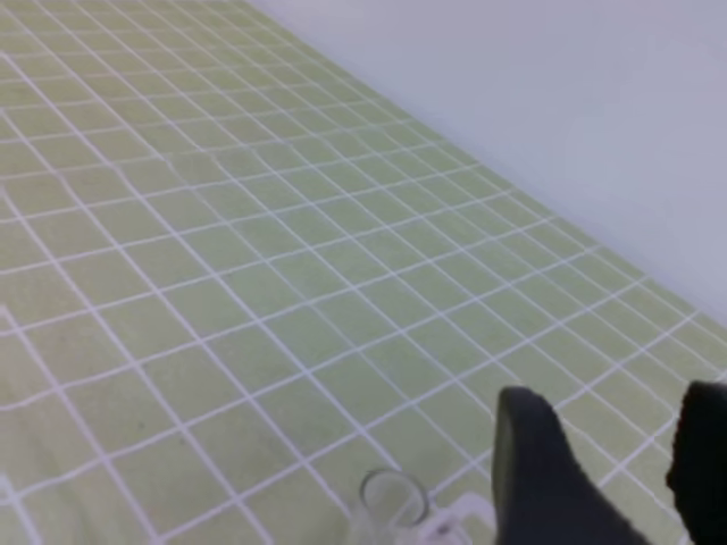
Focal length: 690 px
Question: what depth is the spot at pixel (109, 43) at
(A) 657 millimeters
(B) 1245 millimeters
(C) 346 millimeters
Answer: (A)

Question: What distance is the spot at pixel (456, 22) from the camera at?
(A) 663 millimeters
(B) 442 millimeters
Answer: (A)

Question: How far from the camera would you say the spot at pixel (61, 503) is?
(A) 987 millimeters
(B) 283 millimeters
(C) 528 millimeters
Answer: (B)

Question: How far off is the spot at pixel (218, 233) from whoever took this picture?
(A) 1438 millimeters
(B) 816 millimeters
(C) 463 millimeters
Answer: (C)

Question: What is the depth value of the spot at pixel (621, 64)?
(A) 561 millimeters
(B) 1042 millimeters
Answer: (A)

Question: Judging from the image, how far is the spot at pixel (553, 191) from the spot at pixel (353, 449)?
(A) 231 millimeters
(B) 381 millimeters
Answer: (B)

